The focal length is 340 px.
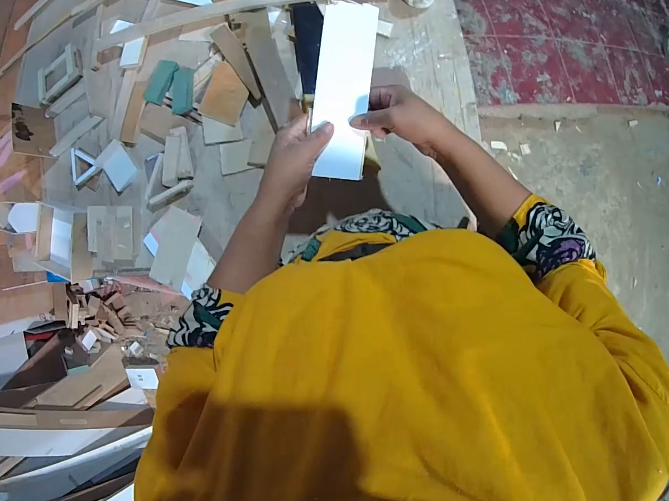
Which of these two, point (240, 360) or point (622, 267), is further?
point (622, 267)

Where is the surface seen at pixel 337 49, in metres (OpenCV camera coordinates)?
(0.005, -0.236, 0.356)

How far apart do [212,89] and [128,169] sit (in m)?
0.226

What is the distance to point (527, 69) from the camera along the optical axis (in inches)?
41.36

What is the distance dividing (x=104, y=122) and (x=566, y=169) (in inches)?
63.76

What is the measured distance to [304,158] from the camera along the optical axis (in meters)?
0.370

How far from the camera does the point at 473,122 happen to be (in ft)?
1.778

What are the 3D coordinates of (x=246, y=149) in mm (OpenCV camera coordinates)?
(-151, -173, 561)

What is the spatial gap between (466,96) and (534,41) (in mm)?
967

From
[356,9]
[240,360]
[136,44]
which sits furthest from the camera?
[136,44]

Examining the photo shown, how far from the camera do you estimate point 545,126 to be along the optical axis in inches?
45.82

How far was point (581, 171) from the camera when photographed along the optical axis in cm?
121.2

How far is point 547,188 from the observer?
3.993 ft

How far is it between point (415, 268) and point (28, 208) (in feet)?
2.568

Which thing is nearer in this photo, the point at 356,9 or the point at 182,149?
the point at 356,9

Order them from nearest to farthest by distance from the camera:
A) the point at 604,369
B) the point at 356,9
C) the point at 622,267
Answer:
the point at 604,369, the point at 356,9, the point at 622,267

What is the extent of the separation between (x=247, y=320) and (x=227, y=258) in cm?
12.3

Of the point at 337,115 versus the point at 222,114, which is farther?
the point at 222,114

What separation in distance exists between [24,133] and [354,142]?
0.711 metres

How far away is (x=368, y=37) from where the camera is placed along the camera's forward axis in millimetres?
353

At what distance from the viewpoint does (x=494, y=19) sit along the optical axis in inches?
40.38

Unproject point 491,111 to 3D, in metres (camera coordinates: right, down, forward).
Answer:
(0.591, -0.510, 1.109)

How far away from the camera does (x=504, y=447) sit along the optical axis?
145 mm
